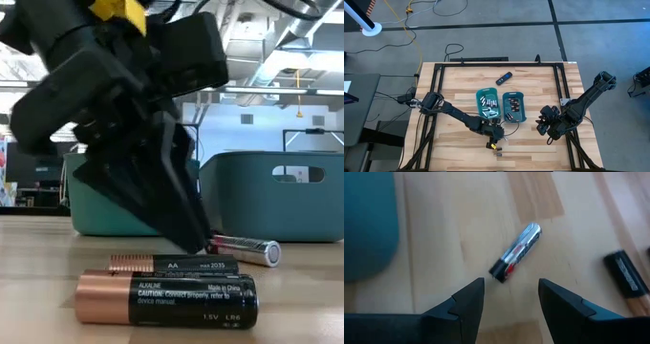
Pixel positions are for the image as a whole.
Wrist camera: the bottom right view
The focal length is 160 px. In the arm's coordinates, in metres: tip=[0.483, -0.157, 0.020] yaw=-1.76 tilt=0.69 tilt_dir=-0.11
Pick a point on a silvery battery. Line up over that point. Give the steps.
Silvery battery: pixel (516, 253)
Spot straight below the gripper: (512, 288)
Gap right in the image ~ 0.004 m
Gap up in the image ~ 0.023 m
Image right, in the arm's axes = (cos(yaw), sin(yaw)) = (cos(-1.76), sin(-1.76)) = (-0.188, -0.982)
Image up, in the arm's axes = (-sin(yaw), cos(yaw)) = (0.982, -0.188)
Move = gap right * image right + gap up * image up = 0.004 * (-0.188, -0.982) + 0.023 * (0.982, -0.188) = (0.022, -0.008) m
Target = tip + move = (0.483, -0.157) + (0.022, -0.008) = (0.505, -0.165) m
Distance to move = sqrt(0.022**2 + (-0.008)**2) = 0.023 m
Already lined up (within 0.02 m)? 0.023 >= 0.02, so no
